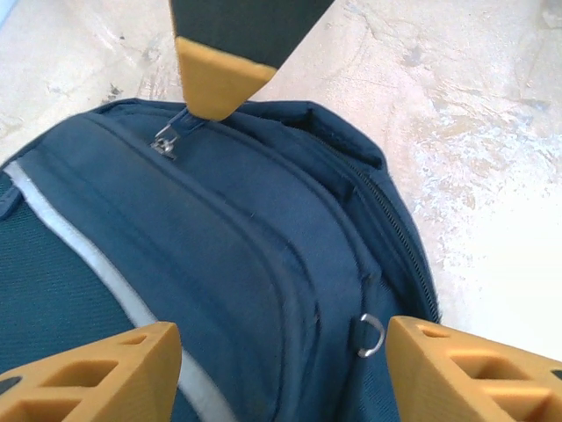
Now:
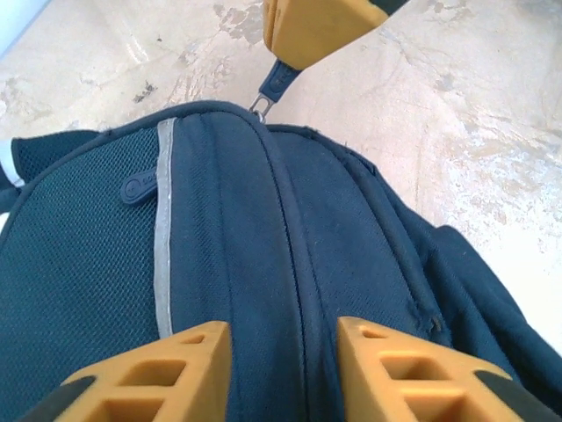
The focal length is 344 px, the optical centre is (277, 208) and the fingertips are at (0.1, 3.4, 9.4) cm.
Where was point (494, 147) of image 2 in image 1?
[464, 124]
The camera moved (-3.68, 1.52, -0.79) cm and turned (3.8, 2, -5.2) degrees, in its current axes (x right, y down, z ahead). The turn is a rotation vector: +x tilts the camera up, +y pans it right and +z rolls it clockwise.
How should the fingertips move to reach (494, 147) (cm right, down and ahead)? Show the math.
Same point in image 1: (464, 124)
Lens distortion: small
Corrected for the turn = (464, 124) rotated by (-3.8, -2, 5.2) degrees = (452, 165)
Shift in x = 452 - 494 = -42 px
Pixels from centre = 452 - 277 = 175 px
Depth = (focal length * move right - pixels from centre * move ahead) / shift = (344 * (-3.68) - 175 * (-0.79)) / (-42) = (-1265.92 - (-138.25)) / (-42) = -1127.67 / (-42) = 26.8 cm
Right of the camera ~ 17.2 cm
Down from the camera ~ -4.9 cm
Offset = (right, down, depth) - fingertips = (17.2, -4.9, 26.8) - (0.1, 3.4, 9.4) = (17.1, -8.3, 17.4) cm
Between the fingers? no
